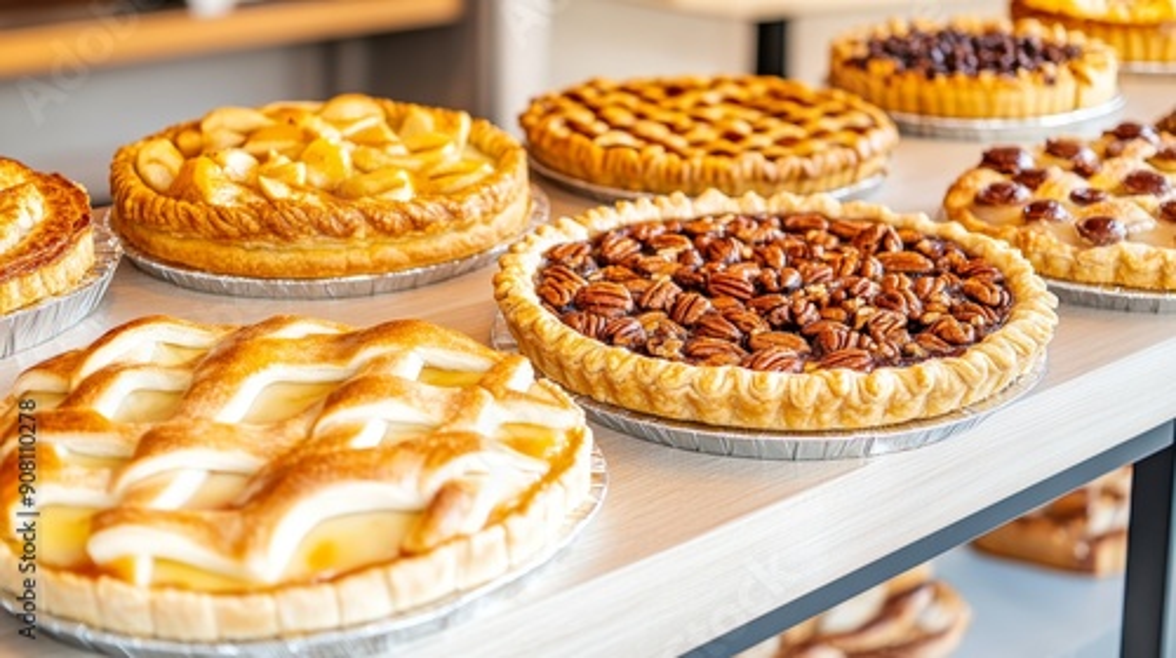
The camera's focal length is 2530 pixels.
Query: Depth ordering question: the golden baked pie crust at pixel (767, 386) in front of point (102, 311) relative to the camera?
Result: Yes.
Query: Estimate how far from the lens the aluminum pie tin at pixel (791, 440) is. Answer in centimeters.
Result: That's 107.8 cm.
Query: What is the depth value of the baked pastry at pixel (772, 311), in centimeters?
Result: Looks like 115.3 cm.
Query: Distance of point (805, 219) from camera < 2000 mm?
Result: Yes.
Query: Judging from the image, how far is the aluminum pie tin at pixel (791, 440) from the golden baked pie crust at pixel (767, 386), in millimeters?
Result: Best guess: 27 mm.
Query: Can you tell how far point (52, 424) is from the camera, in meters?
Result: Point (52, 424) sits about 0.986 m away.
